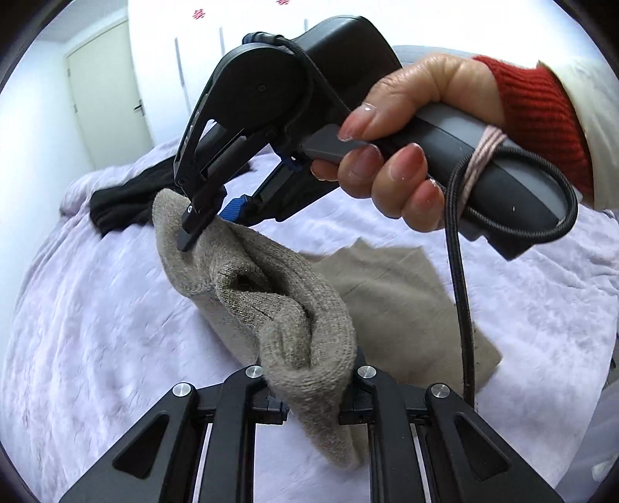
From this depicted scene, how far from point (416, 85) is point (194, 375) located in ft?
1.111

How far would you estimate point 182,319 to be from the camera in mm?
308

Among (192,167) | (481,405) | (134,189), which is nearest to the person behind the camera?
(192,167)

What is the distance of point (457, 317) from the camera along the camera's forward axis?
271mm

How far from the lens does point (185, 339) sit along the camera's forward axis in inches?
11.26

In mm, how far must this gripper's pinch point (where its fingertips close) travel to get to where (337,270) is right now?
227

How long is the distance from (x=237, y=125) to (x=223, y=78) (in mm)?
26

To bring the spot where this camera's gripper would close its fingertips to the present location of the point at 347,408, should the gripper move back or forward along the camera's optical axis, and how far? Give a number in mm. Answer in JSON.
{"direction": "back", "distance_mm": 62}

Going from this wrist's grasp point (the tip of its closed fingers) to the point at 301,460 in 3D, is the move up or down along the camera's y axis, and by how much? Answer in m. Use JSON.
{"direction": "down", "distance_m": 0.161}

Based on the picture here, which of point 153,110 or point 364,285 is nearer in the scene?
point 364,285

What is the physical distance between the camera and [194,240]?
14.6 centimetres

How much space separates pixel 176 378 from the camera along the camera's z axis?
0.246 metres

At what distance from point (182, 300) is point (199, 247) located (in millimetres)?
234

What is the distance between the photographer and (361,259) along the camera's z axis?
36.6 centimetres

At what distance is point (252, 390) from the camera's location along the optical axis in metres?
0.072

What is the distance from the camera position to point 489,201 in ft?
0.223

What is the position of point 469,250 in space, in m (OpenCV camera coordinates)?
(0.292, -0.021, 0.369)

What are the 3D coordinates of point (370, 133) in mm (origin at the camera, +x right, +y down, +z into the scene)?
(24, -52, 85)

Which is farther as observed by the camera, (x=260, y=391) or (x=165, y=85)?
(x=165, y=85)

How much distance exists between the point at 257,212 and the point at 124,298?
349 millimetres

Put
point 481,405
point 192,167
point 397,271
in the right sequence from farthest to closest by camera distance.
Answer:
point 397,271 → point 481,405 → point 192,167

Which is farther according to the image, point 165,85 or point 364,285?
point 165,85

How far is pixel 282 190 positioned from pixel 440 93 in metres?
0.118

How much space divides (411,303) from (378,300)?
0.046m

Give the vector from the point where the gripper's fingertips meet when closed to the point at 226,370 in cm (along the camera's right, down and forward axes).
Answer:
(-10.2, 9.7, 12.4)

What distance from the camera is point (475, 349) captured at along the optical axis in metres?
0.236

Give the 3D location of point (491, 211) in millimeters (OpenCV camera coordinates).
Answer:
(67, -19, 68)
